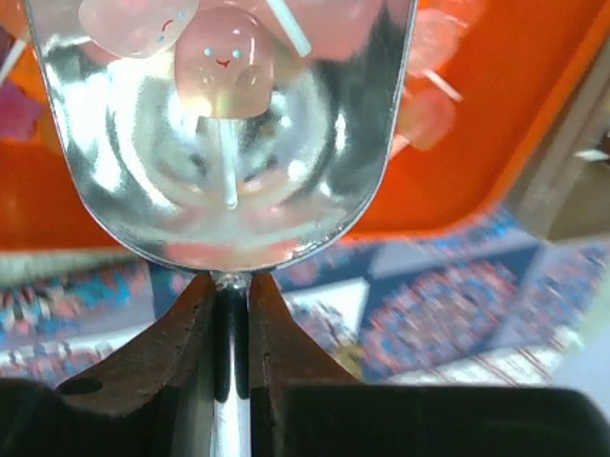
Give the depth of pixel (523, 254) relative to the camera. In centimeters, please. 34.9 centimeters.
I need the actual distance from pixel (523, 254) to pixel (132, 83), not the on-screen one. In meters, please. 0.306 meters.
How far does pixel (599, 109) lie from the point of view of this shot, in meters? 0.194 meters.
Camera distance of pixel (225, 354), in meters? 0.113 meters.
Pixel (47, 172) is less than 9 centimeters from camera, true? No.
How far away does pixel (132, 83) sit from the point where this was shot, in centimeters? 9.1 centimeters.
